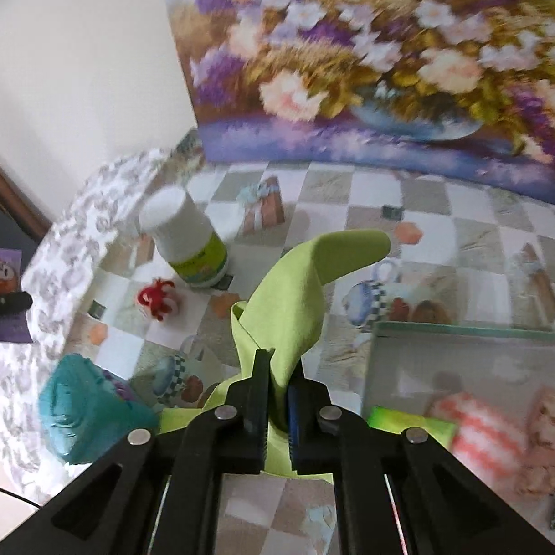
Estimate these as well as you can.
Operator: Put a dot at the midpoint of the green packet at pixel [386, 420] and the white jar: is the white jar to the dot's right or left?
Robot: left
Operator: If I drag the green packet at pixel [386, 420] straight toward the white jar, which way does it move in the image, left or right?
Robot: left
